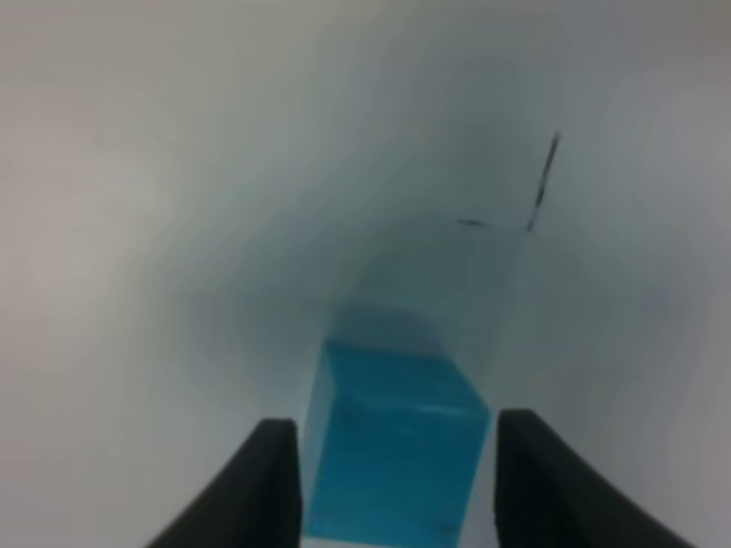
### distance from camera to pixel <266, 180>?
From the lens, pixel <266, 180> is about 186 mm away.

### Less than 310 mm from the camera: is that where pixel <408, 478> is? (yes/no)
Yes.

### Is pixel <417, 182> in excess of 100 mm from the lens? (yes/no)
Yes.

### Range to pixel <63, 79>?
Relative to the camera, pixel <63, 79> sits at a depth of 174 mm.

### Could you tell me how far apart pixel <355, 381> and pixel <408, 478> really are?
The Euclidean distance from pixel <355, 381> to pixel <408, 478> measures 26 mm.

### Based on this photo, what's the distance between pixel <266, 180> and pixel <417, 182>?
The Euclidean distance from pixel <266, 180> to pixel <417, 182> measures 42 mm.

### What's the depth of pixel <270, 216> in this frame?
The camera sees pixel <270, 216> at a depth of 188 mm.

